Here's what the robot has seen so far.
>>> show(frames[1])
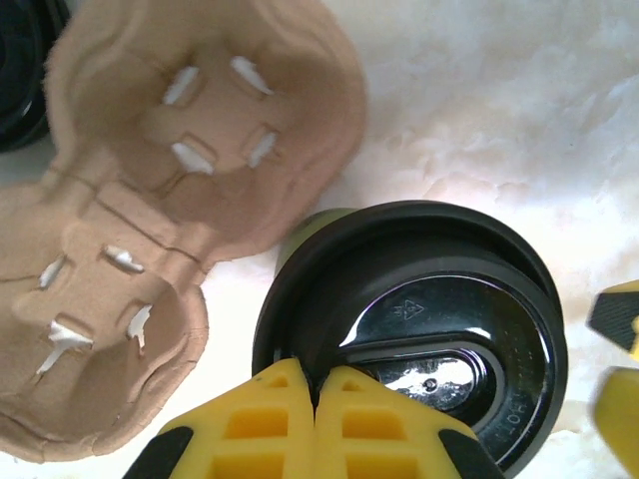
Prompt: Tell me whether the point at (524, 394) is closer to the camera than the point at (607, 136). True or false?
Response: True.

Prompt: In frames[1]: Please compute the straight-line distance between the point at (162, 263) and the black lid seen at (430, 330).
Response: 10.8 centimeters.

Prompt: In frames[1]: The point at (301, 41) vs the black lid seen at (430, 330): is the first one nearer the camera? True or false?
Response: False.

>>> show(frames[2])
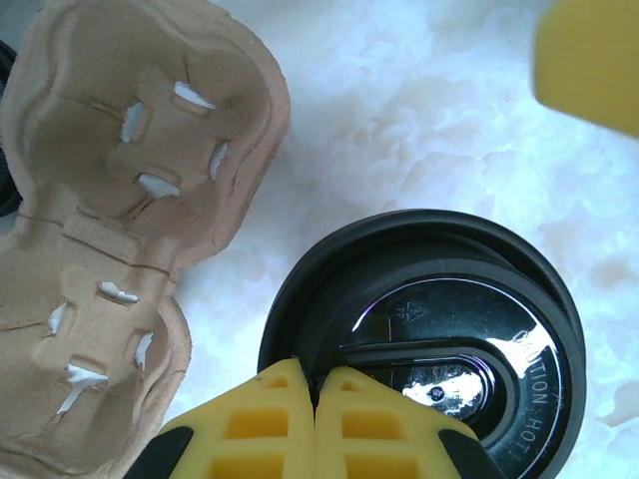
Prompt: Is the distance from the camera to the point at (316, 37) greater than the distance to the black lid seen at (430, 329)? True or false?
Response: True.

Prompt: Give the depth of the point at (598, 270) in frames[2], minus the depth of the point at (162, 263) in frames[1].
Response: 6.3 centimeters.

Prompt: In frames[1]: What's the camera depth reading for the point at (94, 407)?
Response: 18.0 centimeters.

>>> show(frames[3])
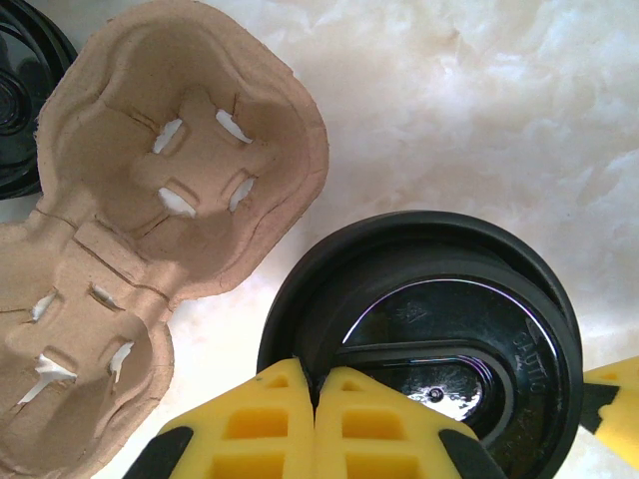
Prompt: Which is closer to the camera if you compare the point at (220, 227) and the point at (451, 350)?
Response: The point at (451, 350).

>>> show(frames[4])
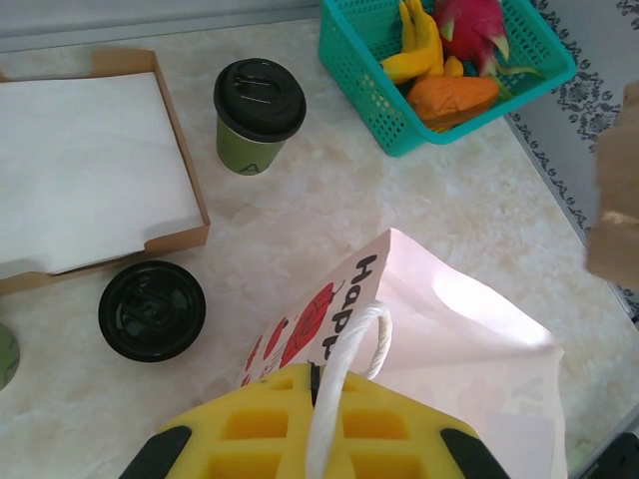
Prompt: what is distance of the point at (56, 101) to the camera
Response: 39.0 centimeters.

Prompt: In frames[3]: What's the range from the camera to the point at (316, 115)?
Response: 15.8 centimeters.

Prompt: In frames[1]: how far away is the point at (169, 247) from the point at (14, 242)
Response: 6.4 centimeters.

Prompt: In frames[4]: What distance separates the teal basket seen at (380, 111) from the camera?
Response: 49.3 centimeters.

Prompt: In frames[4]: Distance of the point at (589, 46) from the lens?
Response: 58.9 centimeters.

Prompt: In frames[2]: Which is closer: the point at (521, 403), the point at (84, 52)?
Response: The point at (521, 403).

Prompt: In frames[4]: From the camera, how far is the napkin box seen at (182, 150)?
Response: 40.8 centimeters.

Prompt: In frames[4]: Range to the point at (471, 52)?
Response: 59.3 centimeters.

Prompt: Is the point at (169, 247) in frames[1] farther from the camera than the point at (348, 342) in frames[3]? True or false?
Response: True.

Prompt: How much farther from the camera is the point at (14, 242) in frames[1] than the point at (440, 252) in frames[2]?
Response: 6.8 centimeters.

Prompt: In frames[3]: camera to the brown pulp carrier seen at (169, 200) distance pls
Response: 20.3 centimeters.

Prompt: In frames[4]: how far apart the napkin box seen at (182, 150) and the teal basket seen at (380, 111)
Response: 24.6 centimeters.

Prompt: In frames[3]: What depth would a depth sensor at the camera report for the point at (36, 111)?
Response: 17.7 centimeters.

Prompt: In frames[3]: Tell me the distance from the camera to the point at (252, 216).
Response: 16.8 centimeters.

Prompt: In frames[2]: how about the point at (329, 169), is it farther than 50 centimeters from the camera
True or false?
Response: False.

